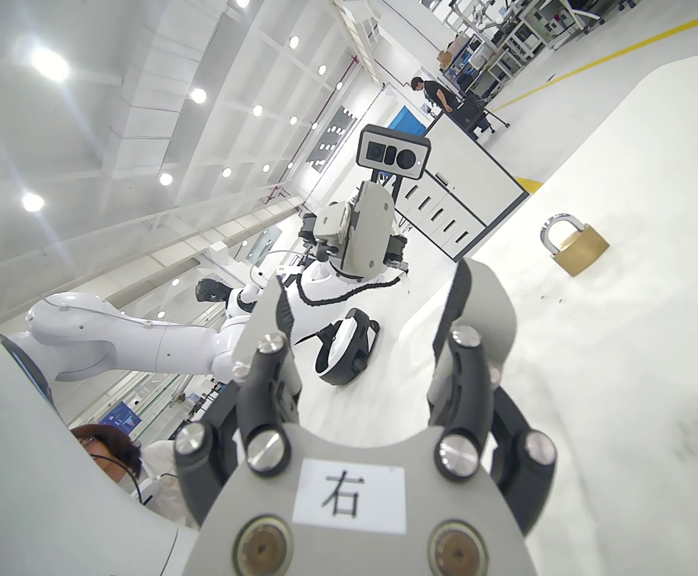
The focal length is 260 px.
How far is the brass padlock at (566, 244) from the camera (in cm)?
23.8
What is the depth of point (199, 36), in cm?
278.3
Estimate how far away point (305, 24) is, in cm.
398.0
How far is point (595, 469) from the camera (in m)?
0.149
